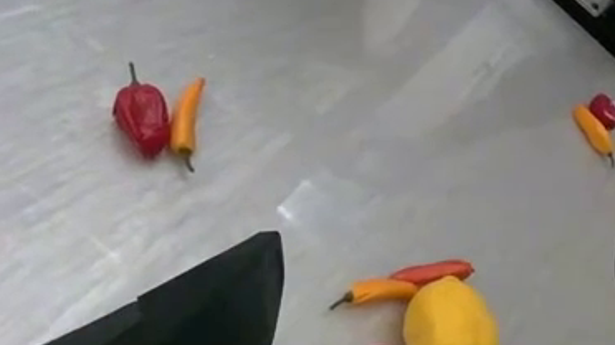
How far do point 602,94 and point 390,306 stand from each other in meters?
0.323

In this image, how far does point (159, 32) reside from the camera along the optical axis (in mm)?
357

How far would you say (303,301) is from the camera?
0.987 feet

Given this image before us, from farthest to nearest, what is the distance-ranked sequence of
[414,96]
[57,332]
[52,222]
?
[414,96] → [52,222] → [57,332]

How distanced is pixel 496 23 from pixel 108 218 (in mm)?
387

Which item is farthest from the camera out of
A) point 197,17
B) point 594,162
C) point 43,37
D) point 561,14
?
point 561,14

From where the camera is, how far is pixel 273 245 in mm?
105

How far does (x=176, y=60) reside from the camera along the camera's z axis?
35.1 cm

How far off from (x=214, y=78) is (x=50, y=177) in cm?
11.2

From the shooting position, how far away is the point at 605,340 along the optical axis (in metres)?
0.355

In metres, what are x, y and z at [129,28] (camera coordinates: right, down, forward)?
(-0.107, -0.089, 0.350)

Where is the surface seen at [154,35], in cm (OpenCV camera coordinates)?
(-9.3, -8.6, 35.4)

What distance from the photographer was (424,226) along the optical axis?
1.153ft

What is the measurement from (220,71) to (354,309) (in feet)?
0.566

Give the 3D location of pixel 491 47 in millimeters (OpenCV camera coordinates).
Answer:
(171, -117, 475)

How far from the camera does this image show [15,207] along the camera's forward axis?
279 mm

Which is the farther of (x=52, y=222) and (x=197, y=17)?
(x=197, y=17)

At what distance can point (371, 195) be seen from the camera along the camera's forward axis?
0.350 metres

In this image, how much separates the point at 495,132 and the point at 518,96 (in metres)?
0.059

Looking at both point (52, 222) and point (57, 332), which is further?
point (52, 222)

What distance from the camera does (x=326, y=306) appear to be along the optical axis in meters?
0.304

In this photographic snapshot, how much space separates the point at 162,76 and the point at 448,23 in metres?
0.259

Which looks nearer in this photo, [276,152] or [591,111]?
[276,152]
